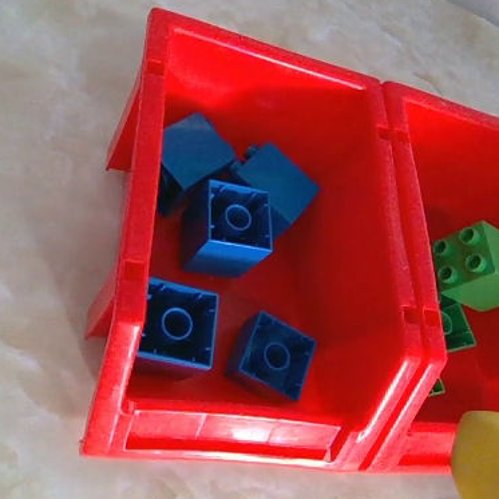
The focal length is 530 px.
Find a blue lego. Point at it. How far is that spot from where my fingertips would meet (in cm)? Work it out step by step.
Where the fingertips would meet: pixel (191, 436), depth ≈ 9.4 cm
Blue lego: pixel (270, 359), depth ≈ 25.1 cm
Ahead = object depth - fingertip depth = 25.1 - 9.4 = 15.7 cm
Right of the fingertips ≈ 3.9 cm
Down from the fingertips ≈ 2.1 cm
Straight-line distance = √(ahead² + right² + down²) = √(15.7² + 3.9² + 2.1²) = 16.3 cm
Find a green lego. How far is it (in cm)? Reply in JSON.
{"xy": [482, 266], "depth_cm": 26.2}
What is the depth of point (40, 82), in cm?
28.8
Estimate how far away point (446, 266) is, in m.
0.279
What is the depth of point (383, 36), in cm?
41.0
